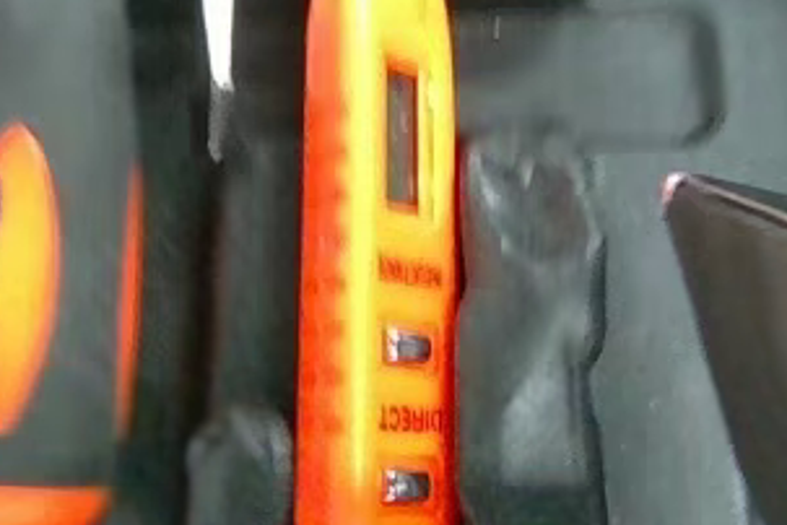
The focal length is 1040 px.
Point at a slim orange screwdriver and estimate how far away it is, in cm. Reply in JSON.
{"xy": [375, 141], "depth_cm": 12.5}
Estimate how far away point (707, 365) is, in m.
0.12
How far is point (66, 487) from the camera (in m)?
0.12
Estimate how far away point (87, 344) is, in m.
0.13
